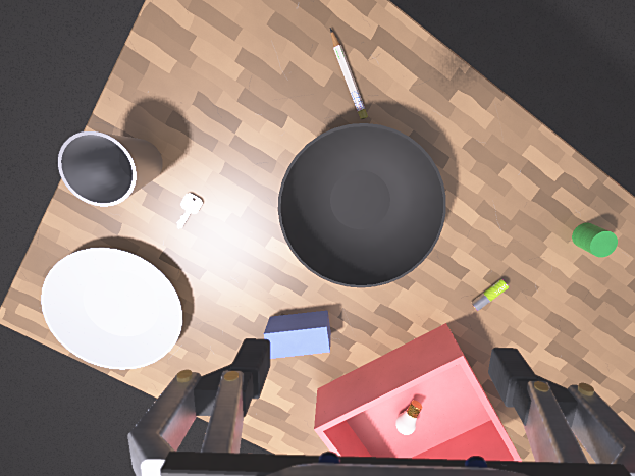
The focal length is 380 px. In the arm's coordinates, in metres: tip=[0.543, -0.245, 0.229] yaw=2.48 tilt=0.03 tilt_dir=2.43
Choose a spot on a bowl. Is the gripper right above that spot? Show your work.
Bowl: pixel (362, 205)
Going straight down, the gripper lands at: (353, 197)
Gap right in the image ≈ 0.010 m
Gap up in the image ≈ -0.010 m
Image right, in the arm's axes = (cos(yaw), sin(yaw)) = (cos(2.48), sin(2.48)) = (-0.789, 0.614)
Image up, in the arm's axes = (-sin(yaw), cos(yaw)) = (-0.614, -0.789)
Move = gap right × image right + gap up × image up = 0.010 × (-0.789, 0.614) + (-0.010) × (-0.614, -0.789) = (-0.002, 0.014) m
New position = tip + move = (0.543, -0.245) + (-0.002, 0.014) = (0.541, -0.231) m
Length of the move = √((-0.002)² + 0.014²) = 0.014 m
Lined up (within 0.02 m)? 0.014 < 0.02, so yes
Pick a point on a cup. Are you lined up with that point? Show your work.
Cup: pixel (107, 166)
Going straight down, the gripper lands at: (353, 197)
Gap right in the image ≈ -0.270 m
Gap up in the image ≈ 0.026 m
Image right, in the arm's axes = (cos(yaw), sin(yaw)) = (cos(2.48), sin(2.48)) = (-0.789, 0.614)
Image up, in the arm's axes = (-sin(yaw), cos(yaw)) = (-0.614, -0.789)
Move = gap right × image right + gap up × image up = -0.270 × (-0.789, 0.614) + 0.026 × (-0.614, -0.789) = (0.197, -0.186) m
New position = tip + move = (0.543, -0.245) + (0.197, -0.186) = (0.740, -0.431) m
Length of the move = √(0.197² + (-0.186)²) = 0.271 m
Lined up (within 0.02 m)? 0.271 ≥ 0.02, so no
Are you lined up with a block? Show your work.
Block: pixel (299, 334)
Going straight down, the gripper lands at: (353, 197)
Gap right in the image ≈ -0.060 m
Gap up in the image ≈ -0.165 m
Image right, in the arm's axes = (cos(yaw), sin(yaw)) = (cos(2.48), sin(2.48)) = (-0.789, 0.614)
Image up, in the arm's axes = (-sin(yaw), cos(yaw)) = (-0.614, -0.789)
Move = gap right × image right + gap up × image up = -0.060 × (-0.789, 0.614) + (-0.165) × (-0.614, -0.789) = (0.149, 0.093) m
New position = tip + move = (0.543, -0.245) + (0.149, 0.093) = (0.692, -0.152) m
Length of the move = √(0.149² + 0.093²) = 0.176 m
Lined up (within 0.02 m)? 0.176 ≥ 0.02, so no
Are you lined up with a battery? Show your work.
Battery: pixel (489, 295)
Going straight down, the gripper lands at: (353, 197)
Gap right in the image ≈ 0.180 m
Gap up in the image ≈ -0.119 m
Image right, in the arm's axes = (cos(yaw), sin(yaw)) = (cos(2.48), sin(2.48)) = (-0.789, 0.614)
Image up, in the arm's axes = (-sin(yaw), cos(yaw)) = (-0.614, -0.789)
Move = gap right × image right + gap up × image up = 0.180 × (-0.789, 0.614) + (-0.119) × (-0.614, -0.789) = (-0.069, 0.204) m
New position = tip + move = (0.543, -0.245) + (-0.069, 0.204) = (0.474, -0.041) m
Length of the move = √((-0.069)² + 0.204²) = 0.215 m
Lined up (within 0.02 m)? 0.215 ≥ 0.02, so no
